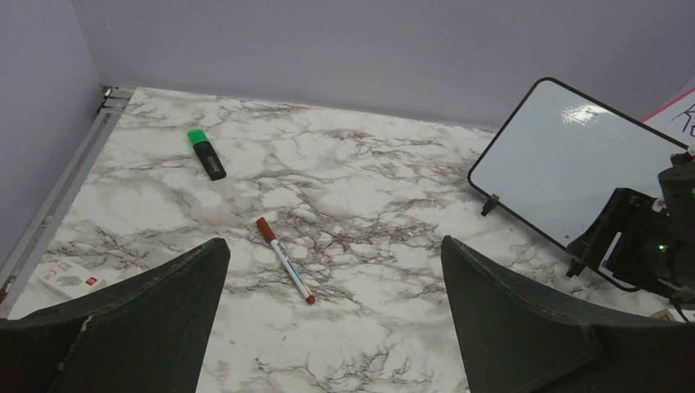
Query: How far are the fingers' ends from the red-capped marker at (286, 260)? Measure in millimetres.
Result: 315mm.
